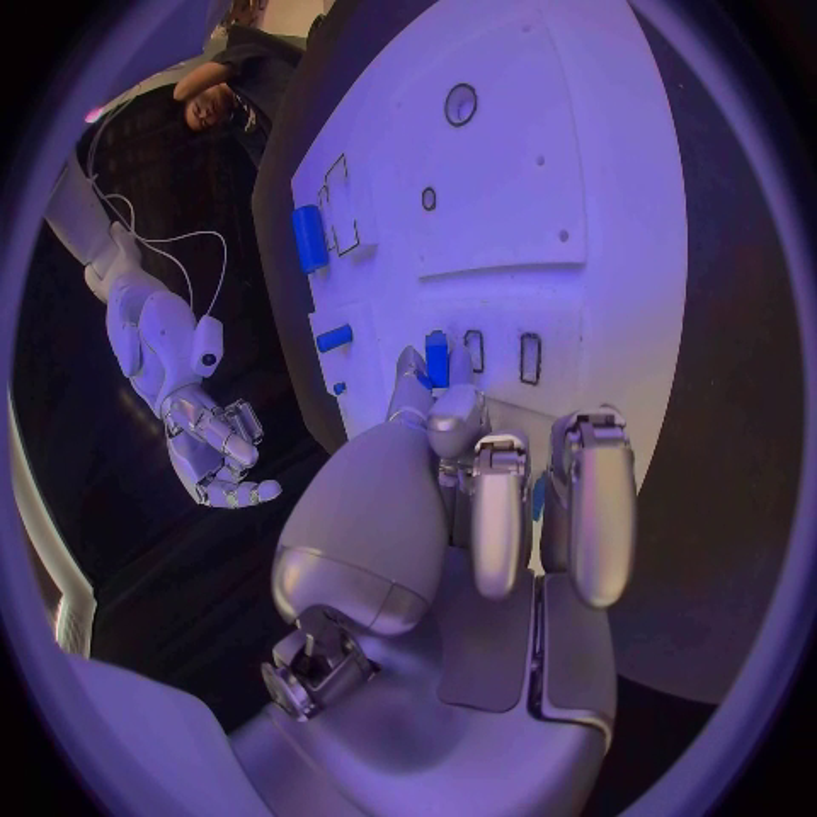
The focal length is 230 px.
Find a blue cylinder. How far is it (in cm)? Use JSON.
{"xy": [307, 225], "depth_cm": 20.8}
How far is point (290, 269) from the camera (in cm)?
36.7
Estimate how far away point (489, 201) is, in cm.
10.1
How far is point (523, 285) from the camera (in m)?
0.113
